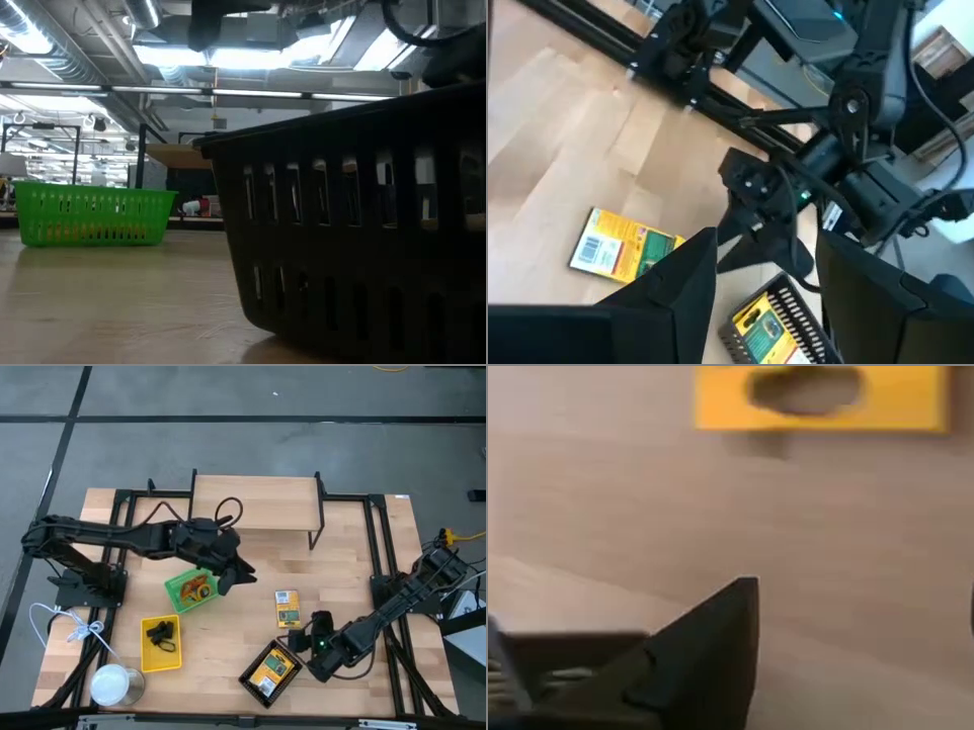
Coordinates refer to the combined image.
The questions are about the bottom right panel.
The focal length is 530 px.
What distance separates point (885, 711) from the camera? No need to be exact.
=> 13 centimetres
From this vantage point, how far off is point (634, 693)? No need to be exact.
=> 7 centimetres
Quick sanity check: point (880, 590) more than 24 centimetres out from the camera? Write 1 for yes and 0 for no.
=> 0
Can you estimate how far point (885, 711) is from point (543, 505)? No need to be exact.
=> 14 centimetres
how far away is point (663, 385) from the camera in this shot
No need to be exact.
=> 16 centimetres
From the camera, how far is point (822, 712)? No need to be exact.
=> 14 centimetres
